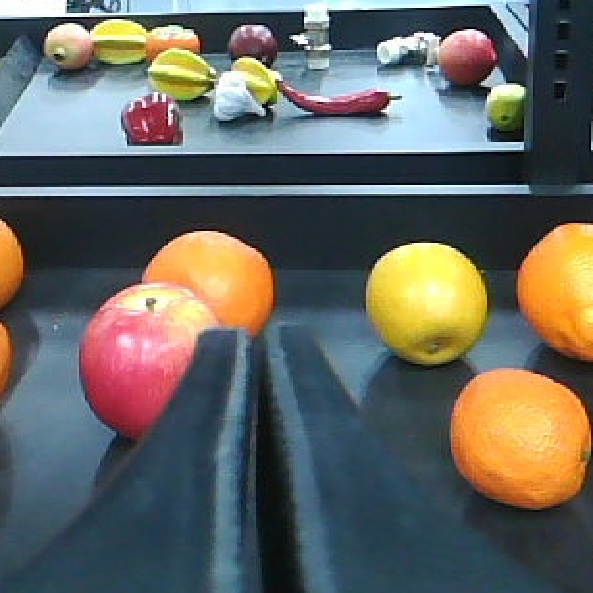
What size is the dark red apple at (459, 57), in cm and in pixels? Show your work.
Physical span ≈ 7.6 cm
Edges: (438, 57), (495, 57)
Span in pixels = 495 − 438 = 57 px
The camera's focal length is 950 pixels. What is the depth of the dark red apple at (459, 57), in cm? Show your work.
Distance from the camera = focal length × physical span ÷ span in pixels = 950 × 7.6 ÷ 57 = 126.7 cm
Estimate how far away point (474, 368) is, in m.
0.662
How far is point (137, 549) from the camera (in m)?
0.071
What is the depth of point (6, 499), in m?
0.552
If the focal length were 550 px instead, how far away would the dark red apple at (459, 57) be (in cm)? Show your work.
Distance from the camera = focal length × physical span ÷ span in pixels = 550 × 7.6 ÷ 57 = 73.3 cm
